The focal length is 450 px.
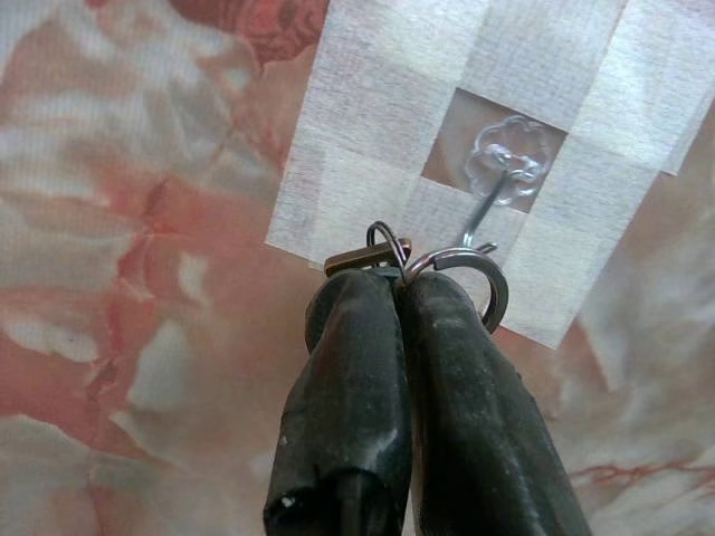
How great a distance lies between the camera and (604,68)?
119 millimetres

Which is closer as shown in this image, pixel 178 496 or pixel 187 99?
pixel 187 99

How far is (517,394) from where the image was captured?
61 mm

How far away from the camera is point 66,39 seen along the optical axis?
10.8 centimetres

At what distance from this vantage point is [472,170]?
0.128 metres

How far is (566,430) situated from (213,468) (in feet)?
0.452

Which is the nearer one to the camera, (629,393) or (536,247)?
(536,247)

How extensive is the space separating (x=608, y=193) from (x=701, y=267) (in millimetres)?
48

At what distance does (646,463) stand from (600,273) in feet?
0.356

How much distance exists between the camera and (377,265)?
126 mm

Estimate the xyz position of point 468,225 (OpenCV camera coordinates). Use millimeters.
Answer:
(34, -11, 134)

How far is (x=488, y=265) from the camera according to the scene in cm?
13.0

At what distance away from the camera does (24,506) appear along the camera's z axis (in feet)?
0.545

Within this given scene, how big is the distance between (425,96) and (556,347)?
9.8 centimetres

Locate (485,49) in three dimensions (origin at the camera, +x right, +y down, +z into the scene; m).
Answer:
(0.034, -0.054, 0.115)

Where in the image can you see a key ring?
(470, 274)

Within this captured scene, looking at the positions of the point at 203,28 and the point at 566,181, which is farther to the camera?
the point at 566,181

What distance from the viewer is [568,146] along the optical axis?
0.126m
